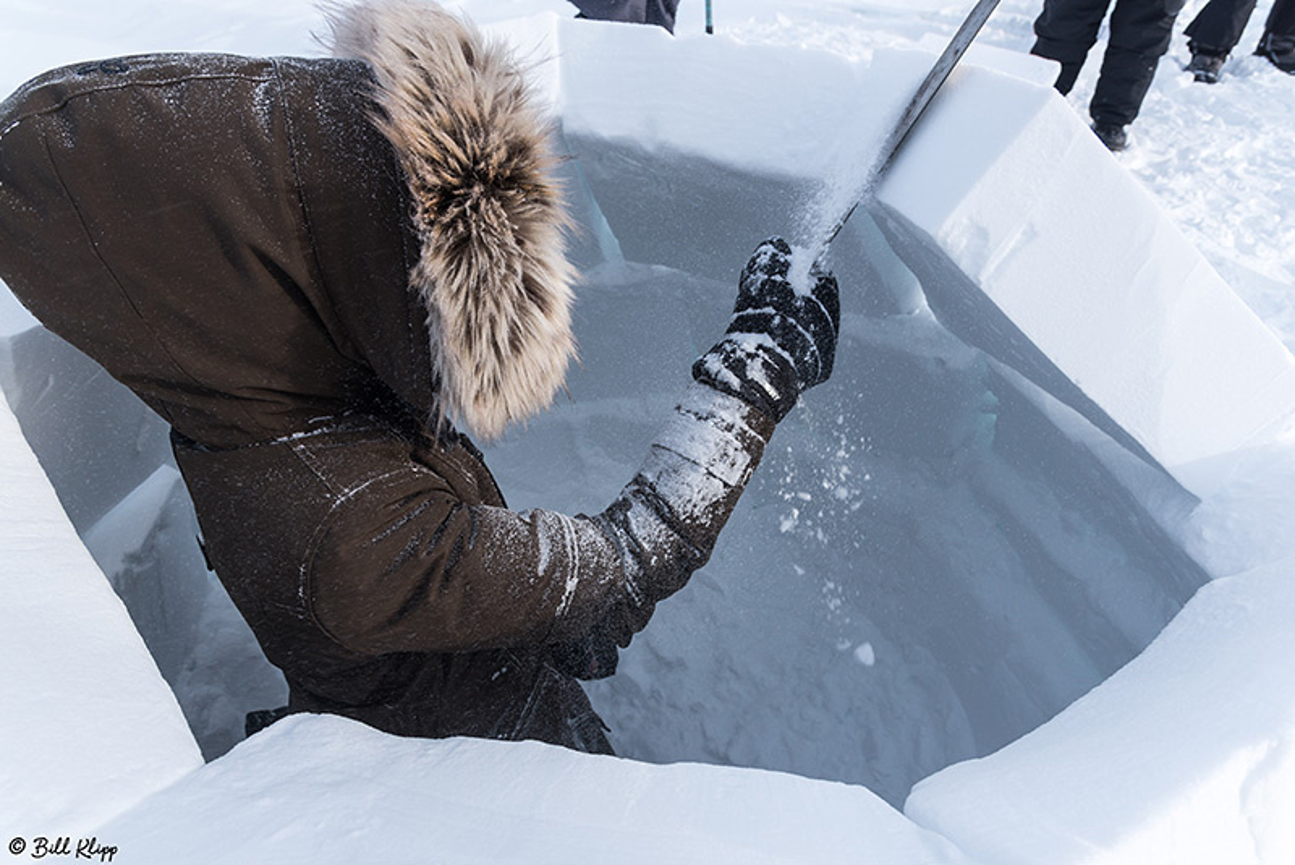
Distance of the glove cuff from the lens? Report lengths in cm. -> 105.9 centimetres.
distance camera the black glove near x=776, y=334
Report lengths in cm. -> 111.3 centimetres.
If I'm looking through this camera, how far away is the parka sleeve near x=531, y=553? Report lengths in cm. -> 90.3 centimetres.
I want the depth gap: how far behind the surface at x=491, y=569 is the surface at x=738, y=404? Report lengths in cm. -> 16.0 centimetres.
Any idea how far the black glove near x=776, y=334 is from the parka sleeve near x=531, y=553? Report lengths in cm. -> 40.0 centimetres.
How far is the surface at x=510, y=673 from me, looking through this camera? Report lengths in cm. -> 112.8 centimetres.
